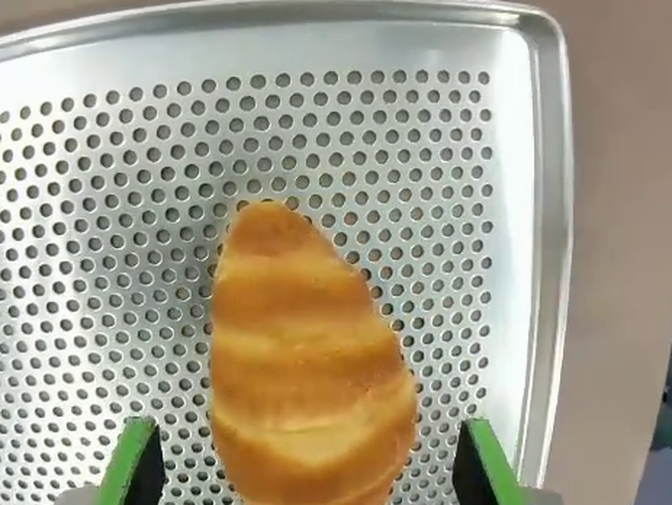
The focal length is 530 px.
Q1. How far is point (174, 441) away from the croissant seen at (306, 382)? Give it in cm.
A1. My estimate is 7.8 centimeters.

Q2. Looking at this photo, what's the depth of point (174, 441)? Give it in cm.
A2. I'd estimate 18.7 centimeters.

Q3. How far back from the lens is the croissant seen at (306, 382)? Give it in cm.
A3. Roughly 14.5 centimeters from the viewpoint.

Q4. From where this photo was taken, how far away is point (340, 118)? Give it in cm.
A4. That's 17.5 centimeters.

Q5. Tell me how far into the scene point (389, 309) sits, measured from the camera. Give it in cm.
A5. I'd say 19.4 centimeters.

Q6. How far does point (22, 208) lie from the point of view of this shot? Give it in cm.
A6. 16.0 centimeters, roughly.

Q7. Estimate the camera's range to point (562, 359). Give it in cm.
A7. Depth: 20.1 centimeters.

